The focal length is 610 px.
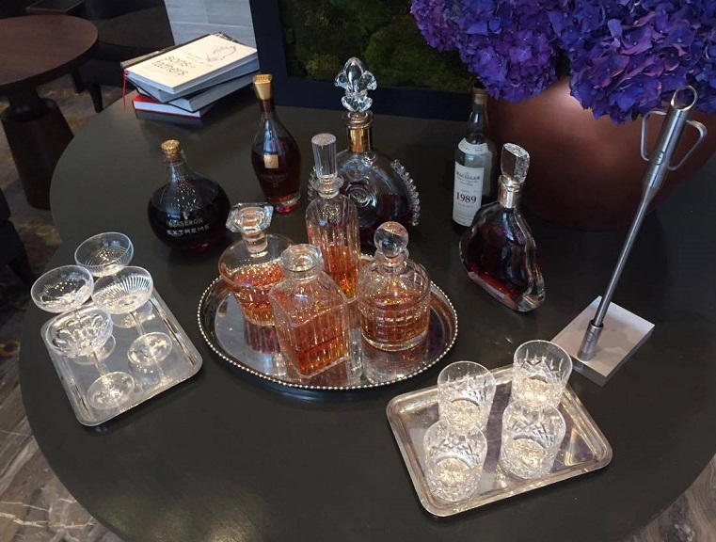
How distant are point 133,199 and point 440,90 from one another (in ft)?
1.98

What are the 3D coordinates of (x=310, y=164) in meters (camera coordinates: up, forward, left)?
(0.20, 1.11, 0.09)

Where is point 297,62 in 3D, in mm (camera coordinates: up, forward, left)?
(420, 1224, 121)

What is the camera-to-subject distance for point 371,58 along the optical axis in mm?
1147

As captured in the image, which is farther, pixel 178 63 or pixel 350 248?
pixel 178 63

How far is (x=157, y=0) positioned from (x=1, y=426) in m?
2.11

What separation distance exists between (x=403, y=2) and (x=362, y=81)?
1.13 feet

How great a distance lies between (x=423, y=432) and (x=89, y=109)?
273 centimetres

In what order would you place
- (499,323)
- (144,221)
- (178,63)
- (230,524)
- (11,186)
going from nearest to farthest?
(230,524) → (499,323) → (144,221) → (178,63) → (11,186)

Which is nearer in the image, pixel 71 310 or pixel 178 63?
pixel 71 310

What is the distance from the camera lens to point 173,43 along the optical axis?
7.76ft

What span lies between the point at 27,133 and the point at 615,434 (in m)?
2.12

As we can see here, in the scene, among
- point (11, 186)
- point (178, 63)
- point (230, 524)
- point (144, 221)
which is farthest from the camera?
point (11, 186)

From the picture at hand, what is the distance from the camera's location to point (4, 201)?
1.66m

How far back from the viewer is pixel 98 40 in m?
2.27

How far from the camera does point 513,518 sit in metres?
0.59

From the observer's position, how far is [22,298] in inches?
72.3

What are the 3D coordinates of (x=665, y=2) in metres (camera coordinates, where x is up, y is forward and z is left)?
(0.24, 0.53, -0.27)

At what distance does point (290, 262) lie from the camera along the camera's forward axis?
0.67 metres

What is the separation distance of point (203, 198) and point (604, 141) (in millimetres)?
560

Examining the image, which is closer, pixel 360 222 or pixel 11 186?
pixel 360 222

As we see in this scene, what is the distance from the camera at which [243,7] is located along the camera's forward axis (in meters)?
1.99

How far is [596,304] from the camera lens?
80 cm
